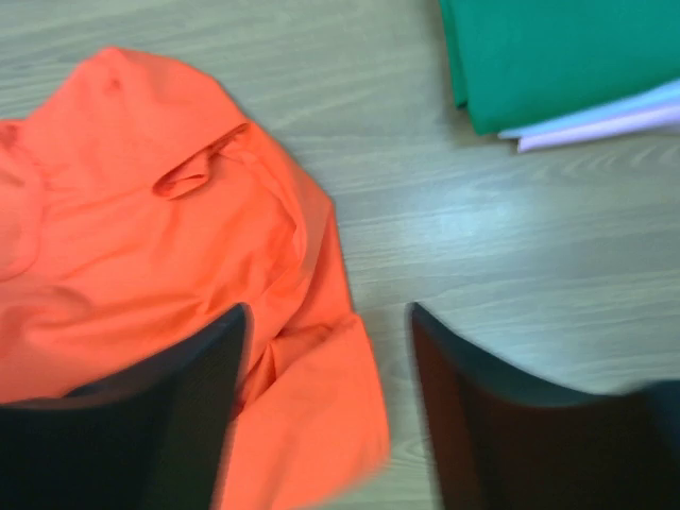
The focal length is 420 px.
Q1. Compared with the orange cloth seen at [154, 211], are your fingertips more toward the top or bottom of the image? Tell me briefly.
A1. The fingertips are closer to the bottom edge than the orange cloth seen at [154, 211].

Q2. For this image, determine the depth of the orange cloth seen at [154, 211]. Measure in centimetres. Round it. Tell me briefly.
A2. It's about 37 centimeters away.

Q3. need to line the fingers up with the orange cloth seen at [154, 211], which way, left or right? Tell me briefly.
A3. Going by the photo, left.

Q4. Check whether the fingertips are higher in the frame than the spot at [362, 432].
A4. Yes.

